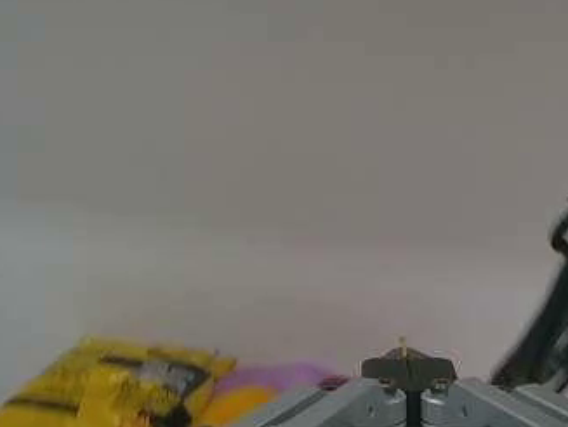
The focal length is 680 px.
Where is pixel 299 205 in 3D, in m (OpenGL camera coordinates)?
(0.012, 0.005, -0.471)

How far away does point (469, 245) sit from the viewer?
46.2 cm

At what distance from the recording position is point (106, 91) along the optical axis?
45.7 centimetres

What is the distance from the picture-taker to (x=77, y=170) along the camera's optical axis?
470mm

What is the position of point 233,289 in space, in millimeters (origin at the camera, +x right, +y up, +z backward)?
(-34, -53, -485)

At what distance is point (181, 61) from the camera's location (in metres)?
0.450

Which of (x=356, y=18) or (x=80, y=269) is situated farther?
(x=80, y=269)

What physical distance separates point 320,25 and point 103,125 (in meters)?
0.156

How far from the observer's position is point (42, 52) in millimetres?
452

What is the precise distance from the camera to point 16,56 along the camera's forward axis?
454 mm

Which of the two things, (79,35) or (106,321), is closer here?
(79,35)

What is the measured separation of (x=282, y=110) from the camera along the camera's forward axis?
455 millimetres

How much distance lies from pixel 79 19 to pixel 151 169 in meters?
0.104

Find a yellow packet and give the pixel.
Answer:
[108, 372]

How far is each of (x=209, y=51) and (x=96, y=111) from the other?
0.084 m

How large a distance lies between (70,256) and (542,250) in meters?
0.326

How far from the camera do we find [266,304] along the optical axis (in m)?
0.486
